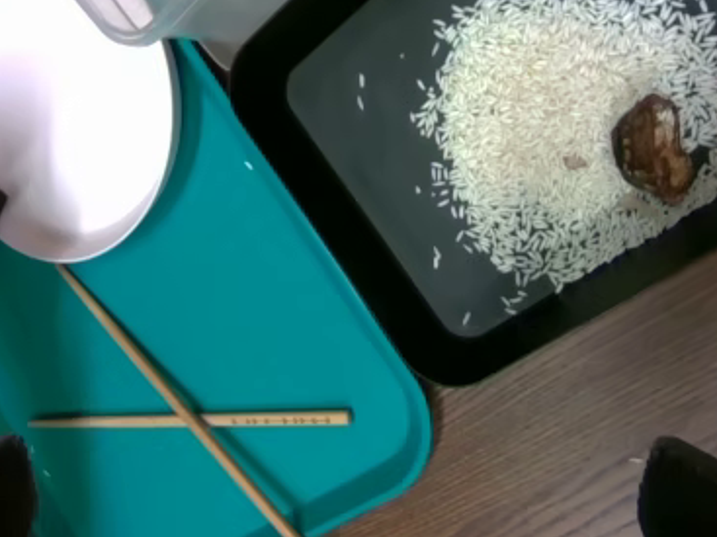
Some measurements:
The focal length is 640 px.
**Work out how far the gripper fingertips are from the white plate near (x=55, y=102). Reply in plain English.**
It's 356 mm.

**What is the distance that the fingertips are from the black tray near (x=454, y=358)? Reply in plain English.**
About 224 mm from the black tray.

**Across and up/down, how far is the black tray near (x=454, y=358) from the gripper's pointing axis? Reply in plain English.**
It's 57 mm to the right and 111 mm down in the gripper's frame.

